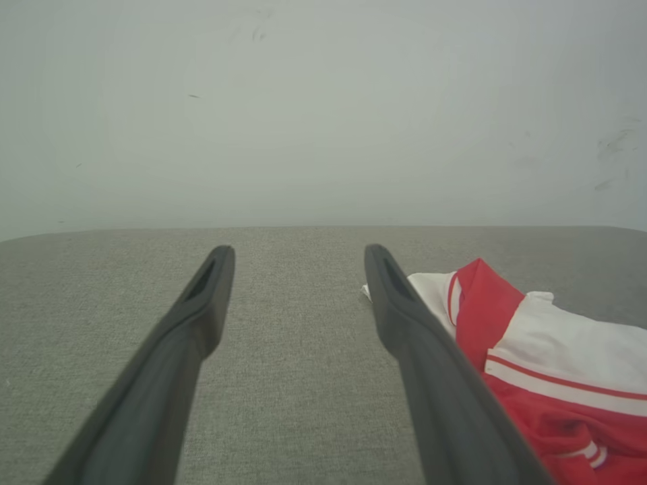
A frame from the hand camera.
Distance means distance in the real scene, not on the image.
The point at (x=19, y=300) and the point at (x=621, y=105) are 1.008 m apart.
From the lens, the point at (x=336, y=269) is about 0.380 m away.
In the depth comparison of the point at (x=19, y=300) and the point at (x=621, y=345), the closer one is the point at (x=621, y=345).
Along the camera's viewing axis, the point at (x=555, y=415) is 0.204 m out.
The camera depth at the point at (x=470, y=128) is 0.618 m.
